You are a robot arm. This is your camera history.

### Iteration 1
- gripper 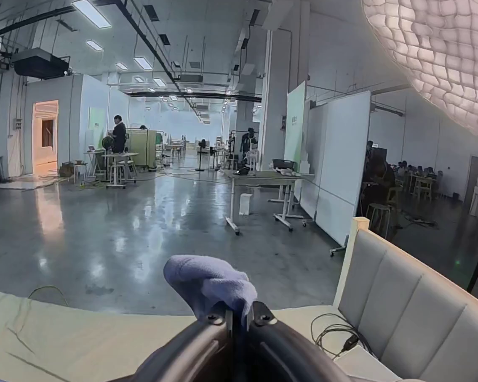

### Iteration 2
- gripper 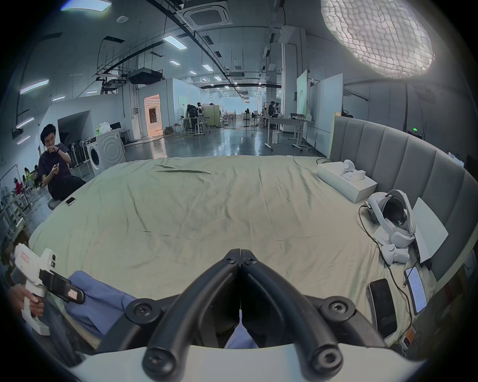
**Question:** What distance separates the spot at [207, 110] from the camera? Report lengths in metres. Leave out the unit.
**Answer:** 5.84

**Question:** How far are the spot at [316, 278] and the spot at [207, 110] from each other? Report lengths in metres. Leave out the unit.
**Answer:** 7.02

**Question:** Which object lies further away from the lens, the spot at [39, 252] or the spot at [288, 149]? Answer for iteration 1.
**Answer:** spot at [288, 149]

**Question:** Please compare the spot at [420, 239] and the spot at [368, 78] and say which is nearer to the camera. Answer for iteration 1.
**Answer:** spot at [420, 239]

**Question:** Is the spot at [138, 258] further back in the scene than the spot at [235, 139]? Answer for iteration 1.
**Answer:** no

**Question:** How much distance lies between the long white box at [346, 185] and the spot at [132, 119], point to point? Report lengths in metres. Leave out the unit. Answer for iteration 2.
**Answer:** 8.22

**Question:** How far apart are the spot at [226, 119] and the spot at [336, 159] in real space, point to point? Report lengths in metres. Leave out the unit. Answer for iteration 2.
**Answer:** 6.25

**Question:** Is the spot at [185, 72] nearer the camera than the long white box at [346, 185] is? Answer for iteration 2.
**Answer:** no

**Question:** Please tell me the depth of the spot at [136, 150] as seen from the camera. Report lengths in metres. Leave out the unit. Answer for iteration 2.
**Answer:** 4.05

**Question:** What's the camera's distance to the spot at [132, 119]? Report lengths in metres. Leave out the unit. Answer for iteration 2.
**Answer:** 5.18

